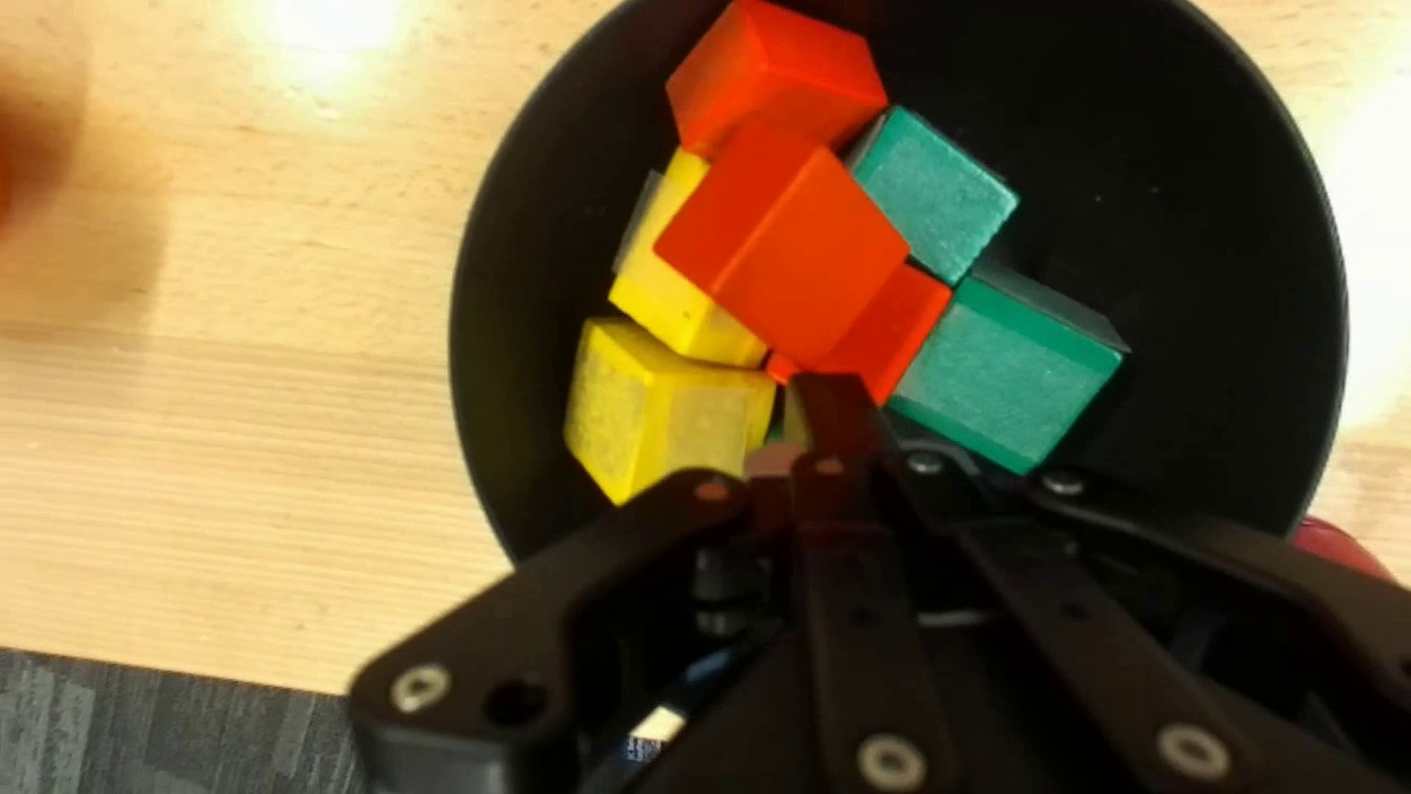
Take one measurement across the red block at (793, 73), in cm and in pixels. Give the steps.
Actual size ≈ 4.7 cm
Endpoints: (666, 83), (874, 67)
Size in pixels = √((874 − 666)² + (83 − 67)²) = 209 px
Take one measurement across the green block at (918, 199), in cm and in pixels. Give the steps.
Actual size ≈ 2.1 cm
Endpoints: (897, 228), (958, 149)
Size in pixels = √((958 − 897)² + (228 − 149)²) = 100 px
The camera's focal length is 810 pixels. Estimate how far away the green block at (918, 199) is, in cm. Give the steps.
Depth = focal length × actual size ÷ size in pixels = 810 × 2.1 ÷ 100 = 17.0 cm
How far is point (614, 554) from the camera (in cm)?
10.4
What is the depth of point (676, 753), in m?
0.077
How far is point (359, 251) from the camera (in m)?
0.251
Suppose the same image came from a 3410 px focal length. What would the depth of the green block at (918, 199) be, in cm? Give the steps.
Depth = focal length × actual size ÷ size in pixels = 3410 × 2.1 ÷ 100 = 71.6 cm
